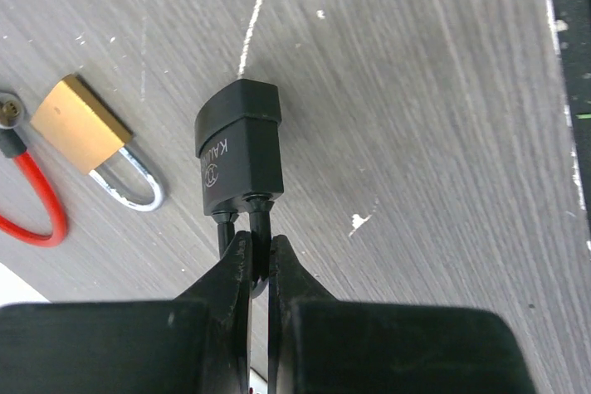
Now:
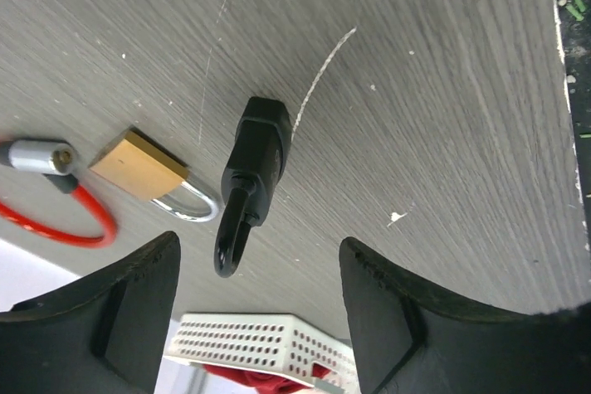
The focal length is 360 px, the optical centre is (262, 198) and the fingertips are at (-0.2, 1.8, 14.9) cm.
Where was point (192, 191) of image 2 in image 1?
[136, 166]
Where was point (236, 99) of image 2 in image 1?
[178, 35]
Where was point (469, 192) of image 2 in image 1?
[442, 184]
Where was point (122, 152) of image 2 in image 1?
[57, 96]
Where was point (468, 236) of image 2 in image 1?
[445, 258]
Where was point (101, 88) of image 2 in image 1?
[45, 17]
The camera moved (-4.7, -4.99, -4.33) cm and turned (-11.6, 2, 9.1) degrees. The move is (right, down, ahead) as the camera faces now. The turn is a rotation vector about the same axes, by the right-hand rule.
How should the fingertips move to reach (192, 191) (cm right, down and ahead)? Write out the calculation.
Match in image 1: (136, 166)
Lens distortion: small
Corrected for the turn = (136, 166) rotated by (11.6, -2, -9.1) degrees = (108, 112)
Parallax in x = 108 - 192 = -84 px
Pixels from centre = 108 - 262 = -154 px
Depth = (focal length * move right - pixels from centre * move ahead) / parallax = (360 * (-4.7) - (-154) * (-4.33)) / (-84) = (-1692 - 666.82) / (-84) = -2358.82 / (-84) = 28.1 cm
Right of the camera = (x - centre x) * depth / focal length = (192 - 262) * 28.1 / 360 = -5.5 cm
Down from the camera = (y - centre y) * depth / focal length = (191 - 198) * 28.1 / 360 = -0.5 cm
From the fingertips = (right, down, depth) - fingertips = (-5.5, -0.5, 28.1) - (-0.2, 1.8, 14.9) = (-5.3, -2.3, 13.2) cm
If I closed now, would that point be between the fingertips? no
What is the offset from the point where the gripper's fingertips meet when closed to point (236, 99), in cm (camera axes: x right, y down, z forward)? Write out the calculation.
Match in image 1: (178, 35)
Lens distortion: small
Corrected for the turn = (178, 35) rotated by (11.6, -2, -9.1) degrees = (119, -46)
Parallax in y = -46 - 99 = -145 px
Pixels from centre = -46 - 198 = -244 px
Depth = (focal length * move down - pixels from centre * move ahead) / parallax = (360 * (-4.99) - (-244) * (-4.33)) / (-145) = (-1796.4 - 1056.52) / (-145) = -2852.92 / (-145) = 19.7 cm
Right of the camera = (x - centre x) * depth / focal length = (236 - 262) * 19.7 / 360 = -1.4 cm
Down from the camera = (y - centre y) * depth / focal length = (99 - 198) * 19.7 / 360 = -5.4 cm
From the fingertips = (right, down, depth) - fingertips = (-1.4, -5.4, 19.7) - (-0.2, 1.8, 14.9) = (-1.2, -7.2, 4.8) cm
If I closed now, would that point be between the fingertips? no
